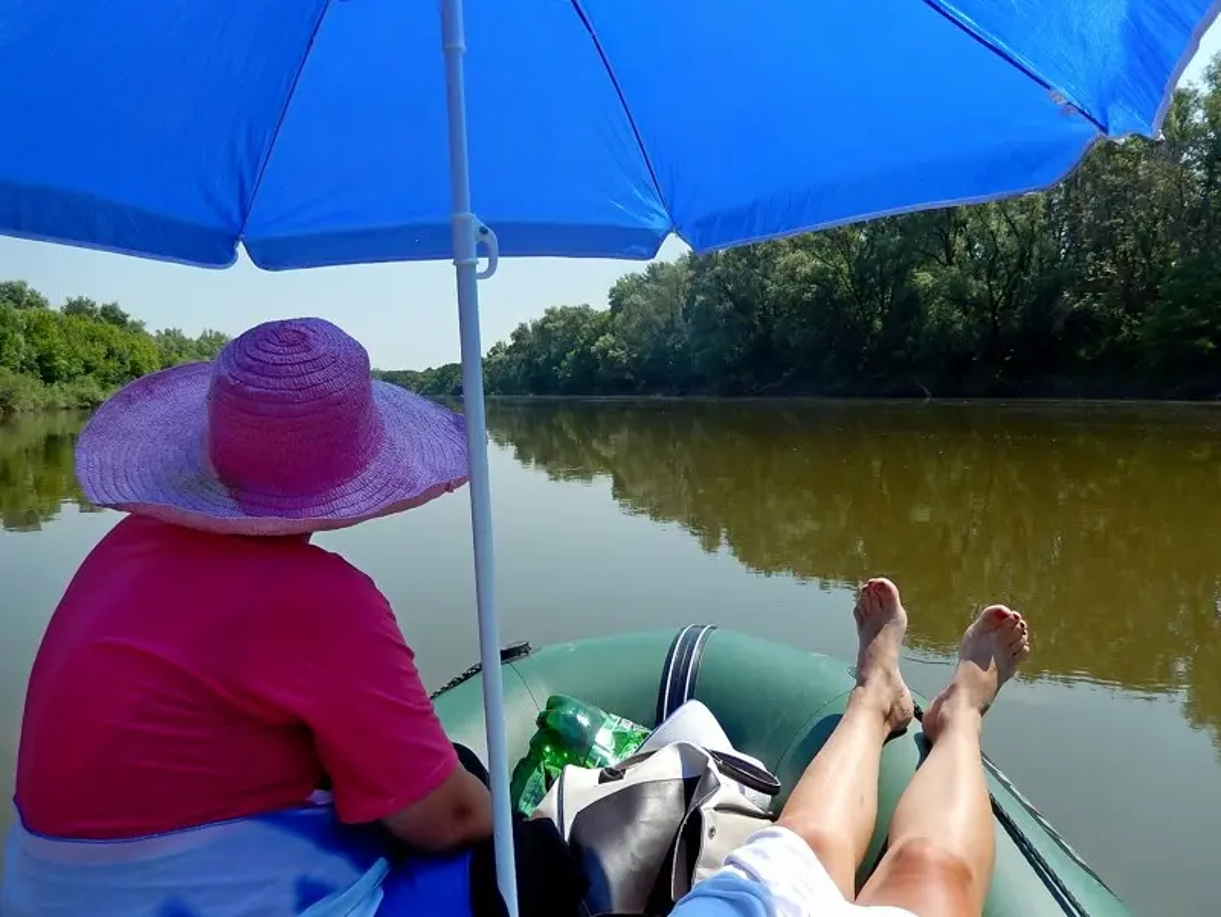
The pink straw hat @ <272, 438> length?
[A] 27 centimetres [B] 43 centimetres
B
Of the hat brim and the green plastic bottle @ <570, 746>, which lies nearer to the camera?
[A] the hat brim [B] the green plastic bottle
A
What's your best estimate of how long the hat brim is?
[A] 268 centimetres [B] 45 centimetres [C] 81 centimetres [D] 147 centimetres
B
